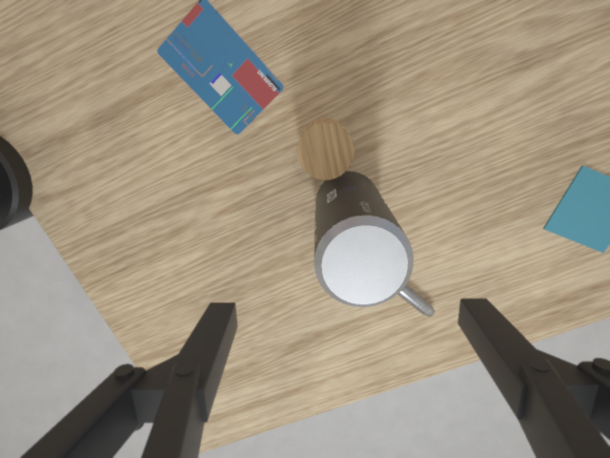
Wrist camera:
Operator: What two moves in the plane at right angles to the fingers would put the TCP in line with the cylinder at (x=325, y=149)?
Robot: Left 0.003m; up 0.033m.
Operator: Relative to the gripper, how far over to the left or right is the card at (x=219, y=67)?
Robot: Left 0.083m.
Operator: Figure out the distance from the fingertips to the tile at (x=584, y=211).
Robot: 0.296m.
Operator: How far should the hand move laterally to line up with the can at (x=358, y=243)?
Robot: Right 0.012m.
Operator: Calculate the gripper-frame translation, excluding approach, that aligns the gripper with the spot at pixel (x=460, y=153).
Robot: Right 0.107m; up 0.024m.
Operator: Does the plug at (x=416, y=301) lie on the left-hand or right-hand side of the gripper?
Robot: Right.
